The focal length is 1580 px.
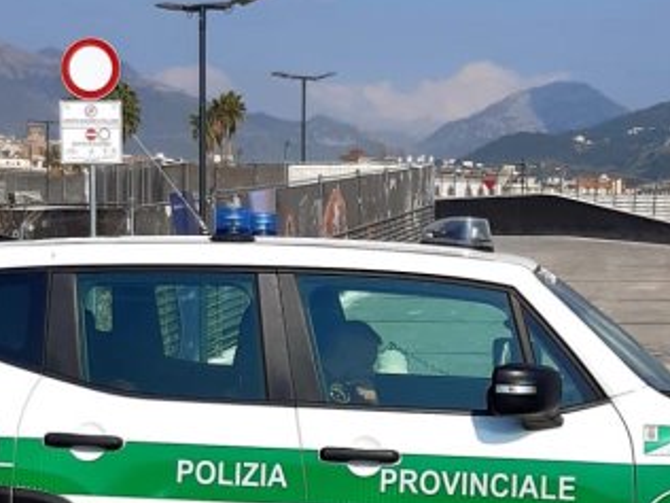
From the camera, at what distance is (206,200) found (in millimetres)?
27956

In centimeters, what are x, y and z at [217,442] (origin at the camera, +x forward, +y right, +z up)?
(541, -40, -65)

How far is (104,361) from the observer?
5.58m

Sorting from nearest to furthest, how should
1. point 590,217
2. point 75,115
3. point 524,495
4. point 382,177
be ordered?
point 524,495 → point 75,115 → point 382,177 → point 590,217

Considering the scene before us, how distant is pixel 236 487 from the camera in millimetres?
5387

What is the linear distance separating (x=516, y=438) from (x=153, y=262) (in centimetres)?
142

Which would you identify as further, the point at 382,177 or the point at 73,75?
the point at 382,177

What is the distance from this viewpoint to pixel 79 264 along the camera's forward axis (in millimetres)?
5694

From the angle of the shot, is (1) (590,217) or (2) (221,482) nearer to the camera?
(2) (221,482)

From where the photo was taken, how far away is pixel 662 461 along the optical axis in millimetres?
5348

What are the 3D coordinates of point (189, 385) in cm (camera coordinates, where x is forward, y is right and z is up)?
(554, -51, -47)

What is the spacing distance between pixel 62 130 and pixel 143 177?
23619mm

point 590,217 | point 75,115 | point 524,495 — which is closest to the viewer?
point 524,495

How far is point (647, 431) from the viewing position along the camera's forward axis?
5379 mm

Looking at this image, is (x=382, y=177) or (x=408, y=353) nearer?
(x=408, y=353)

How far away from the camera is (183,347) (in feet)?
18.4

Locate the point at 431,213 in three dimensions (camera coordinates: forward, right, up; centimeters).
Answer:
(4137, 251, 100)

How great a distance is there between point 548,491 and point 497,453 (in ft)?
0.68

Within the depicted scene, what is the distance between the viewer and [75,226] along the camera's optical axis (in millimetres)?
17540

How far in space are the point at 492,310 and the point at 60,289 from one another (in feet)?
5.07

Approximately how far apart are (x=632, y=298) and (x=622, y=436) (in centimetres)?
2409

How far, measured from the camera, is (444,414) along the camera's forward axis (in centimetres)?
542

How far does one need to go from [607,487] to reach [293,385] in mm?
1105
